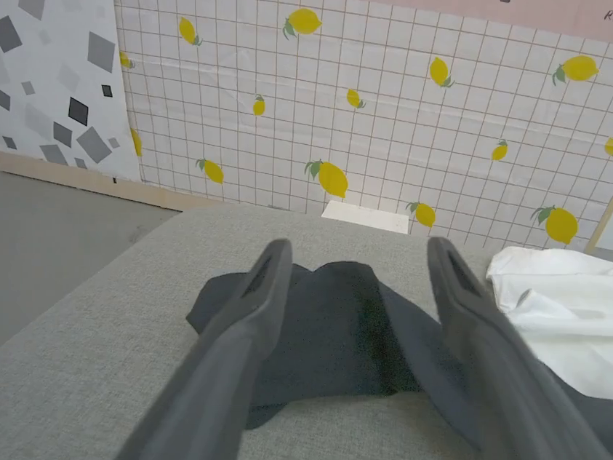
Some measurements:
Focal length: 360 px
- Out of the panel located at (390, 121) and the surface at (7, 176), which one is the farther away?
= surface at (7, 176)
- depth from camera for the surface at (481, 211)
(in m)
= 0.882
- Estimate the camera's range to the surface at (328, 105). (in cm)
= 86.8
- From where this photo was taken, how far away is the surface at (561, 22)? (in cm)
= 65.3
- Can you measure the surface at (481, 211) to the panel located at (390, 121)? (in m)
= 0.329
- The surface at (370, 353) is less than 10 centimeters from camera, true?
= no
